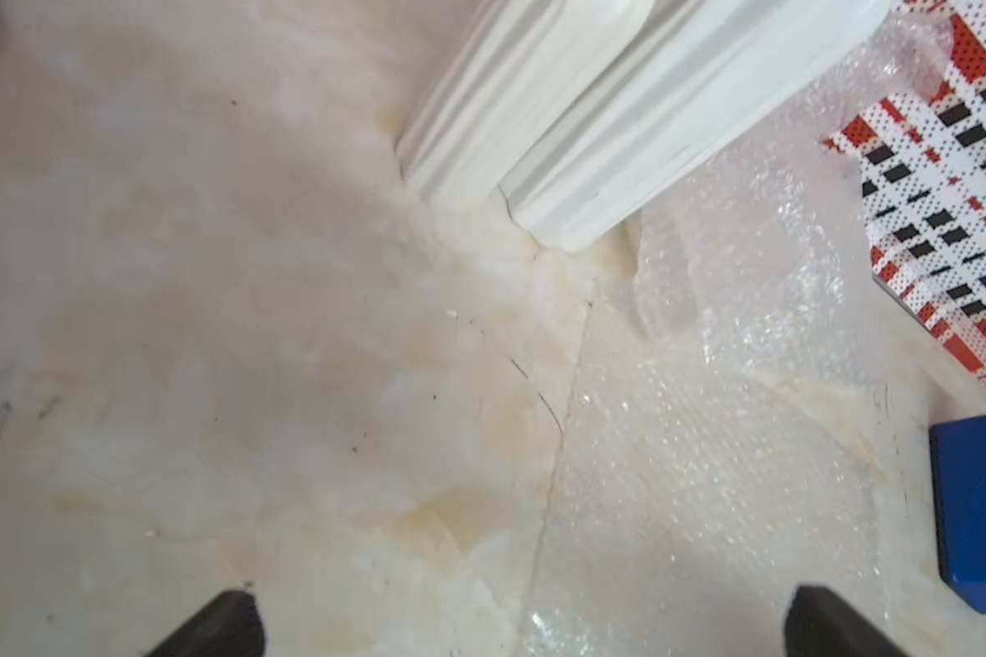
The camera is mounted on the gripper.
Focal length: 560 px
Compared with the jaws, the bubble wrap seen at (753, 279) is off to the right.
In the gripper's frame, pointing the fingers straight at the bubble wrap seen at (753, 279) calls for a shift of 148 millimeters to the right and 59 millimeters down.
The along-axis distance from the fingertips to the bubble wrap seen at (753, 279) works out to 259 millimeters.
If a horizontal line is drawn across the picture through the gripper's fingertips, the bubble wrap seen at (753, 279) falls above it.
